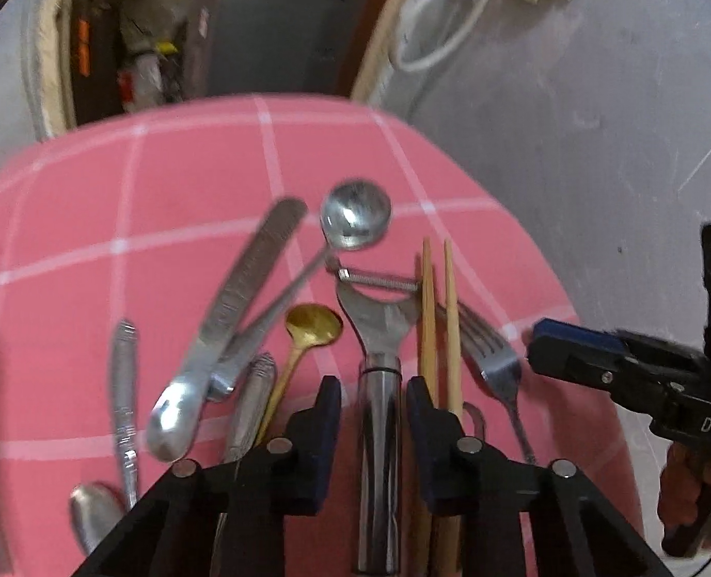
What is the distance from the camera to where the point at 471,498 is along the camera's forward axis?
0.059m

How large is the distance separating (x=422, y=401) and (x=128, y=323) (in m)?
0.141

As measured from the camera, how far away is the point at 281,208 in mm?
190

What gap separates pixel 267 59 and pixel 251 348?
989 mm

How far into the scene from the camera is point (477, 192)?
254 mm

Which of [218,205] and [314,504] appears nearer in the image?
[314,504]

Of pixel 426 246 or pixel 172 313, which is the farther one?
pixel 426 246

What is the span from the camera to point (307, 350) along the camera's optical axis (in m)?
0.149

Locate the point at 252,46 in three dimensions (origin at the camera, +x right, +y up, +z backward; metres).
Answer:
(-0.312, 0.716, -0.700)

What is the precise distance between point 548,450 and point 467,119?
0.672 m

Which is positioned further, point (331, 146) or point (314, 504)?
point (331, 146)

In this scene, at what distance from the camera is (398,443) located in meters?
0.113

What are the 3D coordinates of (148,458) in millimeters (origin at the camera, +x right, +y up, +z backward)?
(-90, -70, -100)

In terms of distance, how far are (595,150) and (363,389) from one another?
0.548 metres

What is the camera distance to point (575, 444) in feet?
0.461

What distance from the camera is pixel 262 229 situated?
17.8cm

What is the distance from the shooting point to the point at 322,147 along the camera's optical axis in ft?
0.739

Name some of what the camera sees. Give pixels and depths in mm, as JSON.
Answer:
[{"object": "chopsticks", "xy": [453, 324], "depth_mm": 148}, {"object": "peeler", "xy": [378, 409], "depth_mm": 121}, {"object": "pink cloth", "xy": [181, 234], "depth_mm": 162}]
